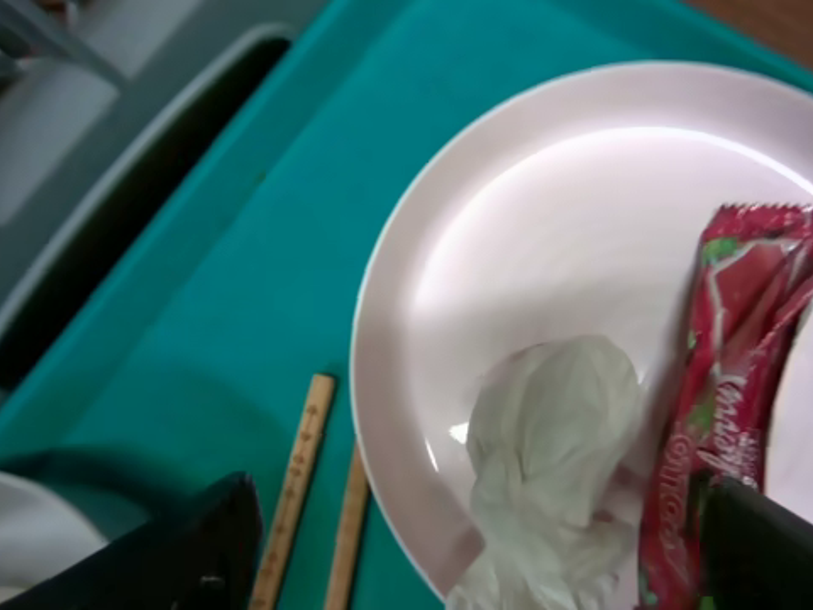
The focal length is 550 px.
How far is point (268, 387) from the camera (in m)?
0.186
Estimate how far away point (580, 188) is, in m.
0.177
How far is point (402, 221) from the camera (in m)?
0.171
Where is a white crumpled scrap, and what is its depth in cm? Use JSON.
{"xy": [559, 431], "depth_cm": 14.2}
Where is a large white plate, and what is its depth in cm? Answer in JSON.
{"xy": [568, 221], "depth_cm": 17.6}
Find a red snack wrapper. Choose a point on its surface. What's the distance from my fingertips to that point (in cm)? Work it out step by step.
Where the fingertips would meet: pixel (477, 504), depth ≈ 9.5 cm
Red snack wrapper: pixel (737, 373), depth ≈ 14.3 cm
Ahead = object depth - fingertip depth = 14.3 - 9.5 = 4.8 cm
Right of the fingertips ≈ 6.8 cm
Down from the fingertips ≈ -1.6 cm
Total distance = √(ahead² + right² + down²) = √(4.8² + 6.8² + (-1.6)²) = 8.5 cm
